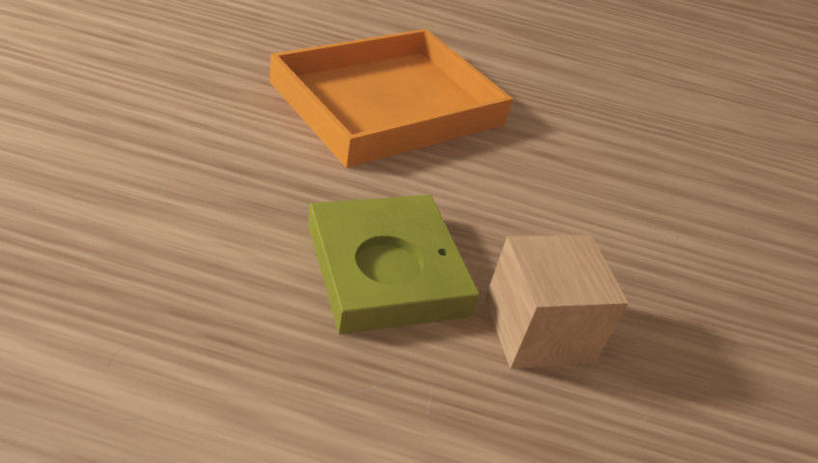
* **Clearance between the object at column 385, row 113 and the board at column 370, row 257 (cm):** 4cm
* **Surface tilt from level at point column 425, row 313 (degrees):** 90 degrees
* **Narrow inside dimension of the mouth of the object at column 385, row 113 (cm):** 9cm
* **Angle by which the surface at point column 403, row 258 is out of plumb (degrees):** 90 degrees
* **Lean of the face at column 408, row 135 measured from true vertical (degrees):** 0 degrees
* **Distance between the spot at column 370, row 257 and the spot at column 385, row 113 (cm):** 13cm
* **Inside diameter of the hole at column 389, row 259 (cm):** 3cm
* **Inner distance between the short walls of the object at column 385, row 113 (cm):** 11cm
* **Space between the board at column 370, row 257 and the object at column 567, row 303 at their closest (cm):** 1cm
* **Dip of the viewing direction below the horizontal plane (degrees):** 41 degrees
